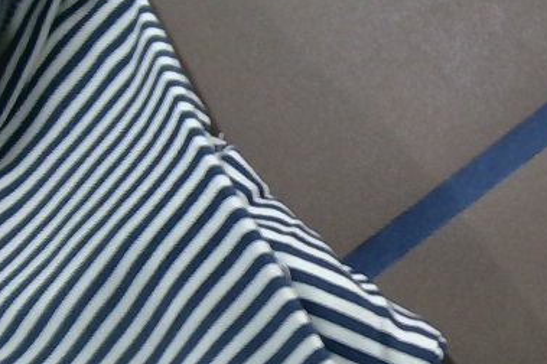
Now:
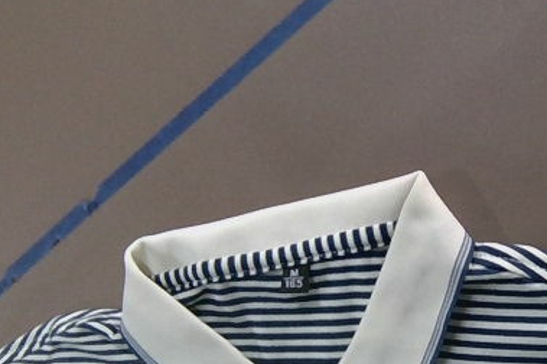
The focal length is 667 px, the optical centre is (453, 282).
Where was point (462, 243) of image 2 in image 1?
out of view
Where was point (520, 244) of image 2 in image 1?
out of view
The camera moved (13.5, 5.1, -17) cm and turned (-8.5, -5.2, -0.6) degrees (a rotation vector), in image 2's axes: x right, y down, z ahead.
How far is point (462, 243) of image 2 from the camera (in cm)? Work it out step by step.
In image 1: out of view, so can't triangulate
Depth by eye ≈ 29.9 cm
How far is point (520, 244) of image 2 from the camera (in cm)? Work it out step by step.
In image 1: out of view, so can't triangulate
Depth by eye ≈ 29.9 cm
